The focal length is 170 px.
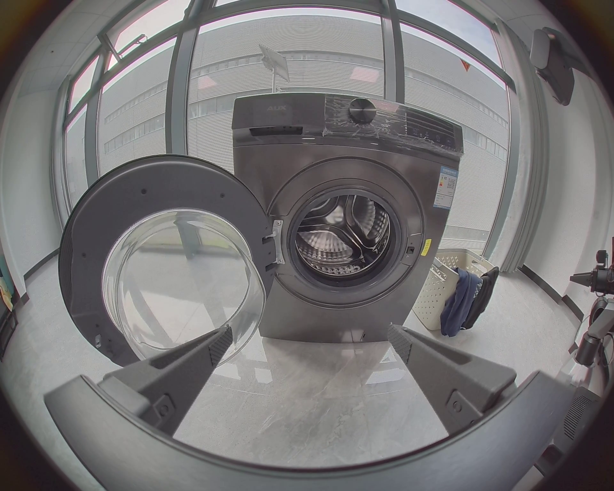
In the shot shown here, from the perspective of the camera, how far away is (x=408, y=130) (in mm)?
293

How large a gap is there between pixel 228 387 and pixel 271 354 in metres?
0.212

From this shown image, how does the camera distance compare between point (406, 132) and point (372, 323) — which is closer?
point (406, 132)

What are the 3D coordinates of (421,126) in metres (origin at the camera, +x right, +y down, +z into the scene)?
(0.268, -0.277, 0.286)

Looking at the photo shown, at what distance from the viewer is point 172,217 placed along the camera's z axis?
0.690 feet

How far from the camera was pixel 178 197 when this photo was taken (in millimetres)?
210

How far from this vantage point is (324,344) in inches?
25.30

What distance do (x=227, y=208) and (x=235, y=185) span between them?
1.72 inches

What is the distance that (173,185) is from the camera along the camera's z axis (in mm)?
198

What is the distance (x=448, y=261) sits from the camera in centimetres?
76.4

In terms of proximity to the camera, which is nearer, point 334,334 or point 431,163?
point 431,163

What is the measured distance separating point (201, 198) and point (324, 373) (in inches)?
26.36

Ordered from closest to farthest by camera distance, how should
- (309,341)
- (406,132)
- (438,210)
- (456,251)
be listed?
(406,132) → (438,210) → (309,341) → (456,251)

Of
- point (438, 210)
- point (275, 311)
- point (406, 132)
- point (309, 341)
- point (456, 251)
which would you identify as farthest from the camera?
point (456, 251)

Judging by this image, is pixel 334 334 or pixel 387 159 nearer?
pixel 387 159

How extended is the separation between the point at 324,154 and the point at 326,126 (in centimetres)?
6.1

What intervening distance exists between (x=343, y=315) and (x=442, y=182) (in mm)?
515

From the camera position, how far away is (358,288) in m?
0.500

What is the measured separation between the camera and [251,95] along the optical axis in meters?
0.286

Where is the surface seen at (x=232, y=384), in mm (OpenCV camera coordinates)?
(-264, 501, 457)

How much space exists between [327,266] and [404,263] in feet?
0.886

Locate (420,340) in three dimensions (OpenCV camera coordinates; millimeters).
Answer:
(58, 49, 68)

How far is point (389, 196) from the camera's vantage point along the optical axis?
1.236 feet
